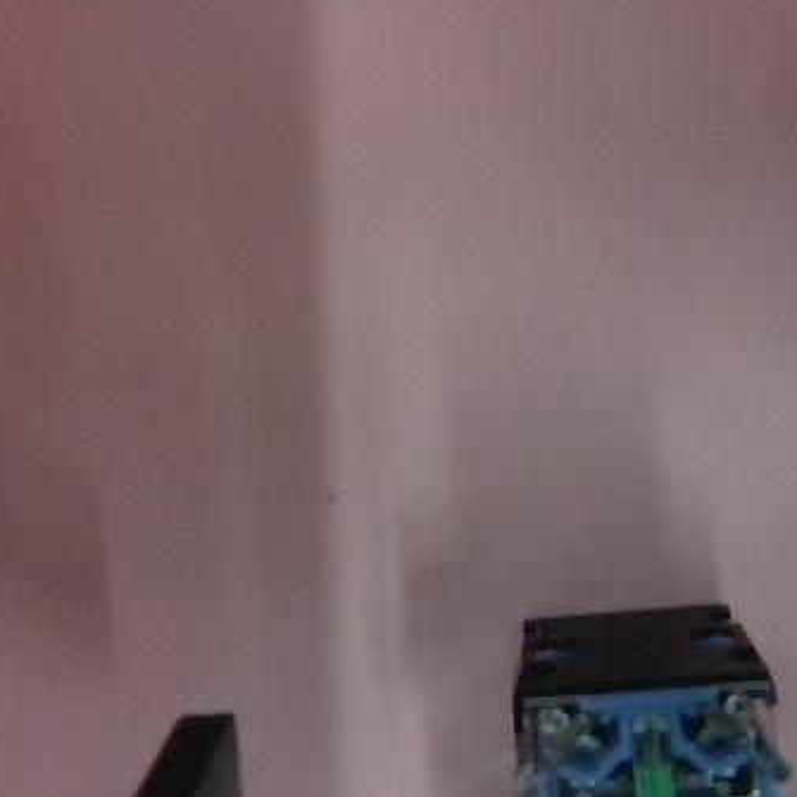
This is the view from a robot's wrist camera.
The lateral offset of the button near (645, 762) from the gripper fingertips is 0.4 inches to the right.
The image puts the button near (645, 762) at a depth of 5.6 inches.
